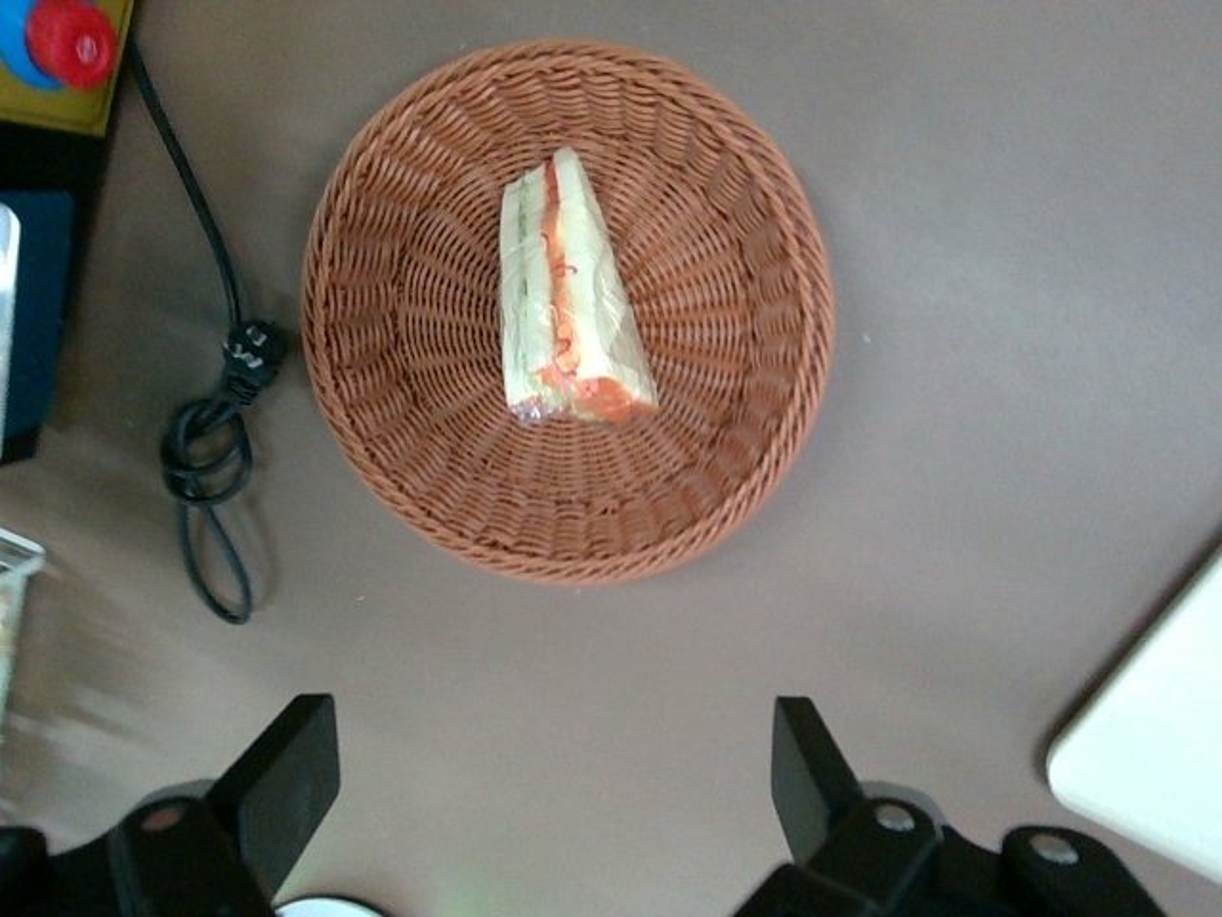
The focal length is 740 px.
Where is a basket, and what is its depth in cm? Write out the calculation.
Pixel: (764, 308)
Edge pixels: (567, 41), (567, 581)
Apparent size = 581 − 41 = 540 px
Physical size ≈ 29.2 cm
Depth = focal length × physical size ÷ apparent size = 740 × 29.2 ÷ 540 = 40.0 cm
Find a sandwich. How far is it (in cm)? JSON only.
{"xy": [566, 297], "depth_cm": 35.2}
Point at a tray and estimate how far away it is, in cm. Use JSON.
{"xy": [1154, 746], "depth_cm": 49.0}
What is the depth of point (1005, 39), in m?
0.389
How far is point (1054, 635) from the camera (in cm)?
48.3
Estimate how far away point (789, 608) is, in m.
0.500
